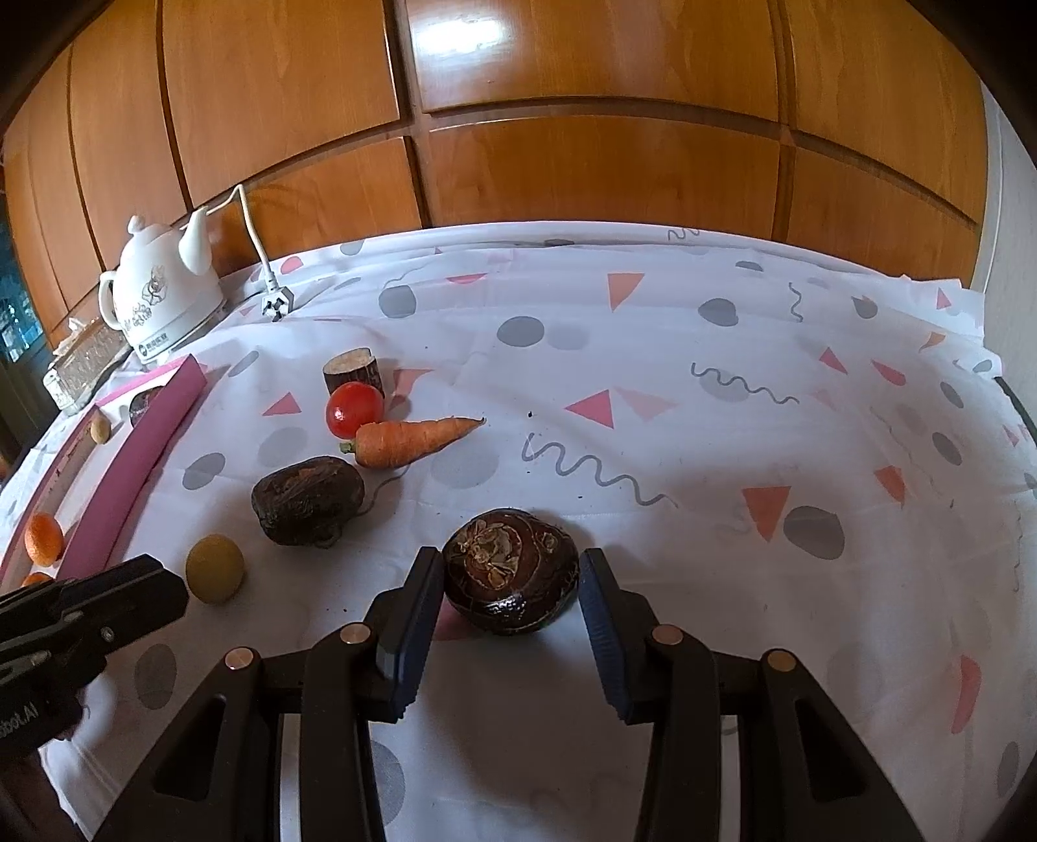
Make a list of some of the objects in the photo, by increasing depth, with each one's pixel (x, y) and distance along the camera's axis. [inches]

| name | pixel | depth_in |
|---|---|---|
| yellow-brown round fruit | [214, 567] | 4.7 |
| dark brown wrinkled vegetable | [310, 502] | 5.1 |
| orange carrot | [383, 445] | 6.5 |
| red cherry tomato | [353, 405] | 7.0 |
| brown cut root piece | [359, 364] | 7.8 |
| white power plug | [278, 301] | 12.6 |

